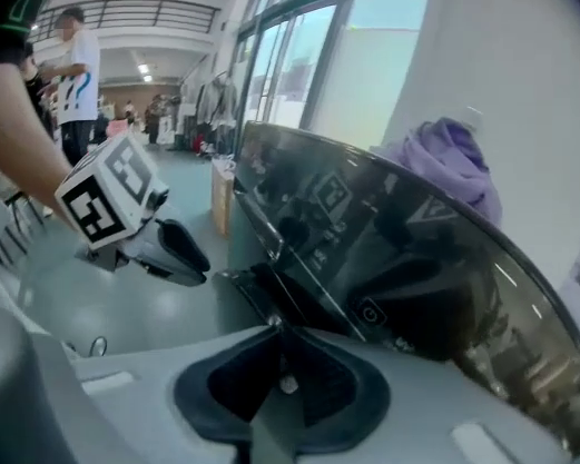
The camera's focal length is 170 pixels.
depth of the spot at pixel column 188, row 337 (m): 0.632
depth of the spot at pixel column 195, row 160 (m): 2.591
depth of the spot at pixel column 396, row 126 (m): 0.698
depth of the spot at pixel column 394, row 205 (m): 0.090
depth of the spot at pixel column 334, row 175 (m): 0.129
